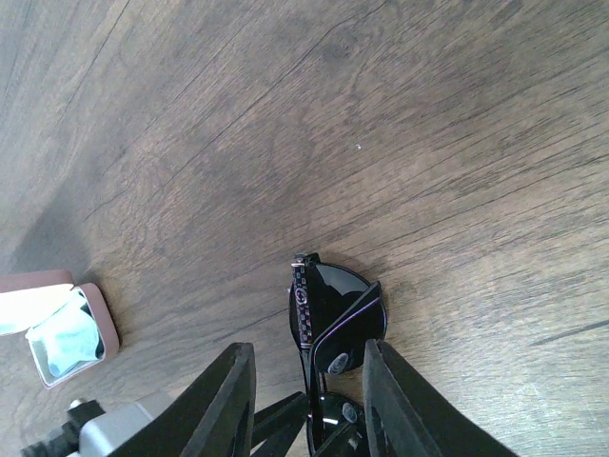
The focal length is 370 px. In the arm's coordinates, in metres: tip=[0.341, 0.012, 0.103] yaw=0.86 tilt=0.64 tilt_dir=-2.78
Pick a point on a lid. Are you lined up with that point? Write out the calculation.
Lid: pixel (30, 295)
Spot straight below the gripper: (417, 279)
Error right in the image ~ -0.302 m
Error up in the image ~ -0.051 m
Image right, in the arm's axes = (cos(yaw), sin(yaw)) = (cos(0.86), sin(0.86)) = (0.652, 0.758)
Image up, in the arm's axes = (-sin(yaw), cos(yaw)) = (-0.758, 0.652)
Move = error right * image right + error up * image up = -0.302 * (0.652, 0.758) + (-0.051) * (-0.758, 0.652) = (-0.158, -0.262) m
Target = tip + move = (0.341, 0.012) + (-0.158, -0.262) = (0.183, -0.250) m
Distance to move = sqrt((-0.158)**2 + (-0.262)**2) = 0.306 m
Lined up (within 0.02 m)? 0.306 >= 0.02, so no
